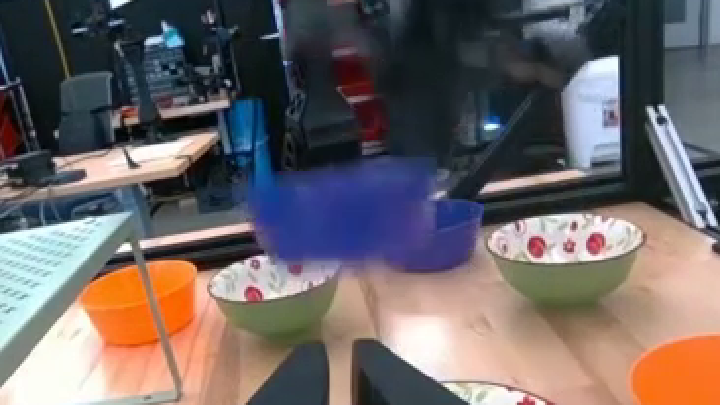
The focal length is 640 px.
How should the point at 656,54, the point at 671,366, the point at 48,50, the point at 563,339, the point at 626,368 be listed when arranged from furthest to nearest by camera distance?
the point at 48,50, the point at 656,54, the point at 563,339, the point at 626,368, the point at 671,366

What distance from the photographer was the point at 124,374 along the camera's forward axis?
525mm

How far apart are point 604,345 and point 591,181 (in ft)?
1.230

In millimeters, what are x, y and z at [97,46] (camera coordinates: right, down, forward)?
(-1473, -874, 3501)

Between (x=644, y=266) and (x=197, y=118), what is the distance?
118.86 inches

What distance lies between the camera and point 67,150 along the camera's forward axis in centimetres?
266.4

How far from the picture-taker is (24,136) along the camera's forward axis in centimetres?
345.6

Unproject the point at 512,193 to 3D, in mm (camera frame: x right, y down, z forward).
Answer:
(184, -9, 818)

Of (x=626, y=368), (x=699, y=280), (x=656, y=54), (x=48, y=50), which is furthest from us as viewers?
(x=48, y=50)

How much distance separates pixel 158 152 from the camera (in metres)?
2.283

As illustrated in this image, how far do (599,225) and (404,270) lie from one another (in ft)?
0.624

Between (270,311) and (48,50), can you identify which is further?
(48,50)

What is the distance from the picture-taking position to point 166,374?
0.516 m

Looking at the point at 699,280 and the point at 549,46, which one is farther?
the point at 699,280

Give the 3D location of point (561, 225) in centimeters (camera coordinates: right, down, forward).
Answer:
(18.1, 2.2, 60.5)

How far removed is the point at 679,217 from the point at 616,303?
0.750ft

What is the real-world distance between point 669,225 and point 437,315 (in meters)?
0.296

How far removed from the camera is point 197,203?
2.577 m

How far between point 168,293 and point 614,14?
556 mm

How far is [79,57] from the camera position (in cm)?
352.7

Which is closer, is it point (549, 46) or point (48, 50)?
point (549, 46)

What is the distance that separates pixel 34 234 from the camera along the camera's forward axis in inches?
16.70

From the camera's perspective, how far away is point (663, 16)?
739 millimetres
